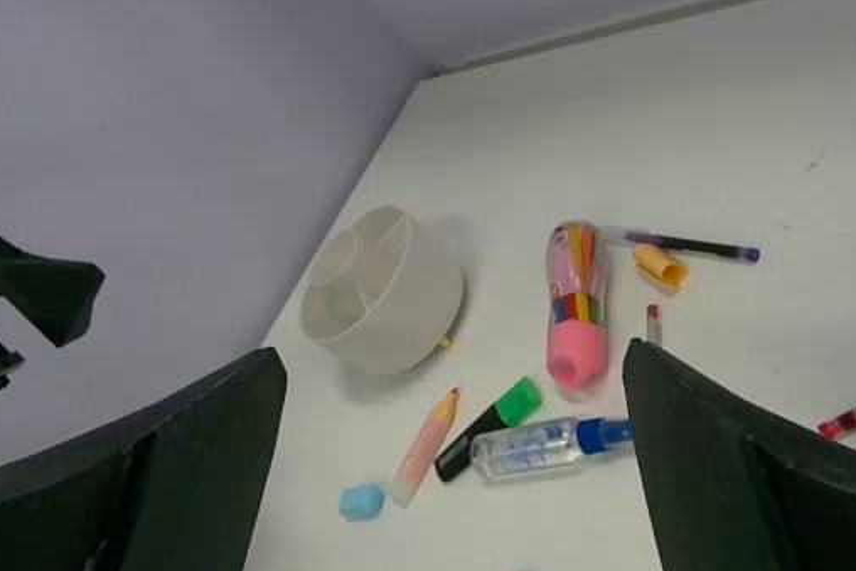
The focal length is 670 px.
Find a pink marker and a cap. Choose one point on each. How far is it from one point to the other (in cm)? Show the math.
Pink marker: pixel (411, 472), depth ≈ 54.5 cm
Cap: pixel (577, 359), depth ≈ 46.1 cm
Difference in the image plane ≈ 16.0 cm
Depth difference = 54.5 - 46.1 = 8.4 cm
Straight-line distance = √(difference in the image plane² + depth difference²) = √(16.0² + 8.4²) = 18.1 cm
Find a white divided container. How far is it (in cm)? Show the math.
Location: (381, 298)
Edges: (334, 353), (430, 233)
Span in the image = √((430 - 334)² + (353 - 233)²) = 154 px
Actual span ≈ 13.8 cm
Depth = focal length · actual span / span in the image = 670 · 13.8 / 154 = 60.0 cm
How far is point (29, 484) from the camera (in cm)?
7.3
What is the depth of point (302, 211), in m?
0.923
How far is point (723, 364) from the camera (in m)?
0.423
